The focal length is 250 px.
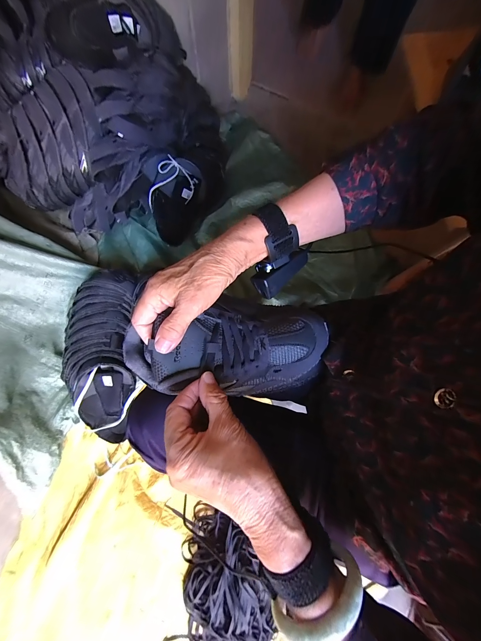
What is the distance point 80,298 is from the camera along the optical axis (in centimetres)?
65.3

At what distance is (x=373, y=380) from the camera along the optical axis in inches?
9.76

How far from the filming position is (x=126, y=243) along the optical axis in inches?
32.84

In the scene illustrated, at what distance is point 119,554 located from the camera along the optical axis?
679mm

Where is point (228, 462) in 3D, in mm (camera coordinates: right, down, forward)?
(-9, 112, 200)

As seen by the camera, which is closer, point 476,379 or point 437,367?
point 476,379

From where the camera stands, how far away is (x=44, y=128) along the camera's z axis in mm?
598

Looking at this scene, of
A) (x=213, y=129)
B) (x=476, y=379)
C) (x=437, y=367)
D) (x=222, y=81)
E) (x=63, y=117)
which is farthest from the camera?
(x=222, y=81)

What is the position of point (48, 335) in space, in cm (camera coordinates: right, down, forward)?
(-55.8, 4.4, 74.0)

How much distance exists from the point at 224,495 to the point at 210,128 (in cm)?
99.1

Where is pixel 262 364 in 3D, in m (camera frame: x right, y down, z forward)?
(0.025, 0.050, 0.289)

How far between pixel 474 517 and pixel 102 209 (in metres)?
0.951

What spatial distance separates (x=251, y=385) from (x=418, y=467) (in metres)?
0.168

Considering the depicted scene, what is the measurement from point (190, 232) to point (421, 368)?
2.568ft

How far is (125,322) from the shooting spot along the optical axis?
2.248 ft

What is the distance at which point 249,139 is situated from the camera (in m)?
0.961

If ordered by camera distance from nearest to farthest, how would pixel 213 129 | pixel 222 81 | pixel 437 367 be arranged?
pixel 437 367 → pixel 213 129 → pixel 222 81

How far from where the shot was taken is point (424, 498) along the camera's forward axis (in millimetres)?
180

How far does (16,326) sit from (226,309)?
0.711 metres

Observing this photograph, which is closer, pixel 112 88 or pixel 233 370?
pixel 233 370

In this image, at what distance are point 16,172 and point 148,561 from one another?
1.074 metres

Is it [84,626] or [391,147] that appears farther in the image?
[84,626]

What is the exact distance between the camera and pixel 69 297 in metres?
0.767
